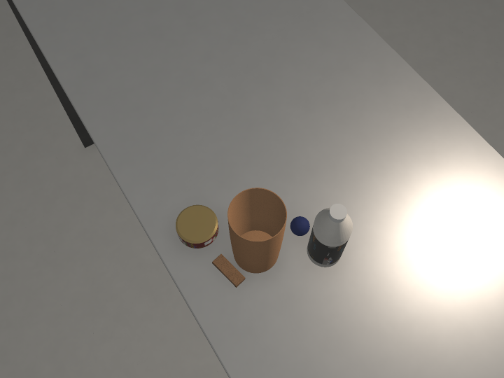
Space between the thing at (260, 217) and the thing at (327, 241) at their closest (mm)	52 millimetres
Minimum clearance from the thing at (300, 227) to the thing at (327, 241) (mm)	12 millimetres
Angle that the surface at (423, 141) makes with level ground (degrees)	0°
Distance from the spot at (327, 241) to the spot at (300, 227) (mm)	118 millimetres
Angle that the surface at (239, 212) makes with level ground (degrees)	89°
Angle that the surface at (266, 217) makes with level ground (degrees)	88°
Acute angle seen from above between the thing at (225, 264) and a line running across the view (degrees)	46°
